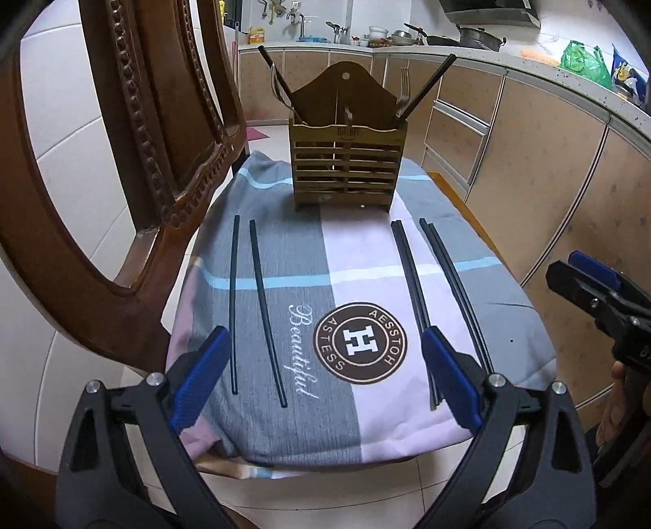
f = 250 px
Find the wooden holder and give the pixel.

<345, 163>

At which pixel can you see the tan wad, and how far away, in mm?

I can't answer that: there isn't a tan wad in the photo.

